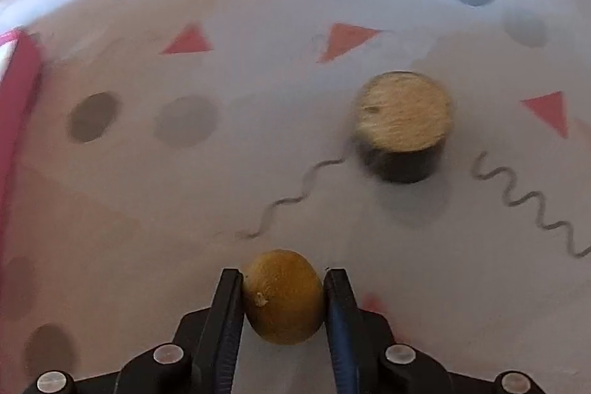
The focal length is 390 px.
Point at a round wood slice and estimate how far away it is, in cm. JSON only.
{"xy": [403, 126], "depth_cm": 12.7}
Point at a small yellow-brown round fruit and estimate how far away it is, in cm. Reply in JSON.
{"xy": [283, 297], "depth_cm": 10.4}
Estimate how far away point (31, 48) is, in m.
0.211
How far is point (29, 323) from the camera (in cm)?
14.0
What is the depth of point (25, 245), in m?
0.158
